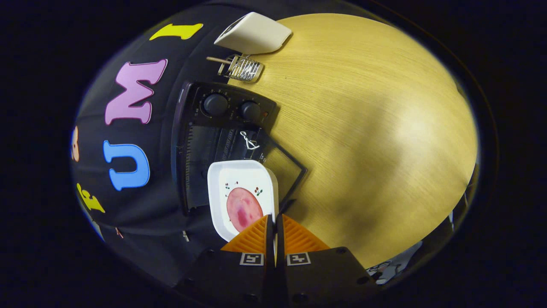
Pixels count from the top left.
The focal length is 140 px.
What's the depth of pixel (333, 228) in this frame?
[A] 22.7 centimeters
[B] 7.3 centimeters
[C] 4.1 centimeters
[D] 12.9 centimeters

A

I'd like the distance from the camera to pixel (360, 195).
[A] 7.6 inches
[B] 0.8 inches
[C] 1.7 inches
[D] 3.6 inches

A

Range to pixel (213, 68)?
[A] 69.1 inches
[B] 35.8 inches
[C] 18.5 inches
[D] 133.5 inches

C

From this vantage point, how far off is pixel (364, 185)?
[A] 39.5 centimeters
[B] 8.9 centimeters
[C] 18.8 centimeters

C

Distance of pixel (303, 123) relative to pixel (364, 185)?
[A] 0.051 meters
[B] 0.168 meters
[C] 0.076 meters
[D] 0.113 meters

B

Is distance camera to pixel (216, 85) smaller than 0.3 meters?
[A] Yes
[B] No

A

